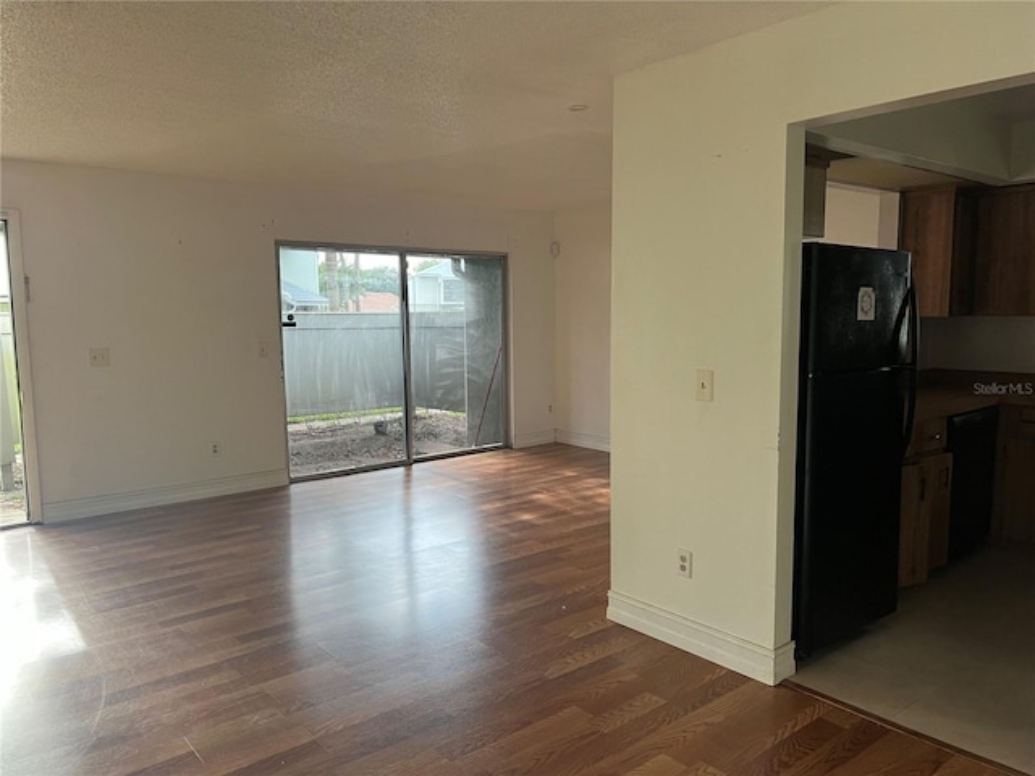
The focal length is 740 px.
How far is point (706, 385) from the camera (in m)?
2.90
